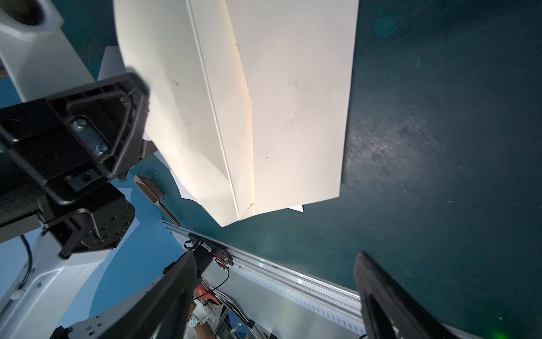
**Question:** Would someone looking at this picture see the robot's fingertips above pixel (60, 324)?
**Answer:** Yes

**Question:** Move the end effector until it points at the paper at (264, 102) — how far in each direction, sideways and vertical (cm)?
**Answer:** Left by 1.0 cm, up by 4.6 cm

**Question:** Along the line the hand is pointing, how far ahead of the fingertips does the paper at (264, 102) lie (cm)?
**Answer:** 15.1 cm

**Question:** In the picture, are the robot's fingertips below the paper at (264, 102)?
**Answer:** Yes

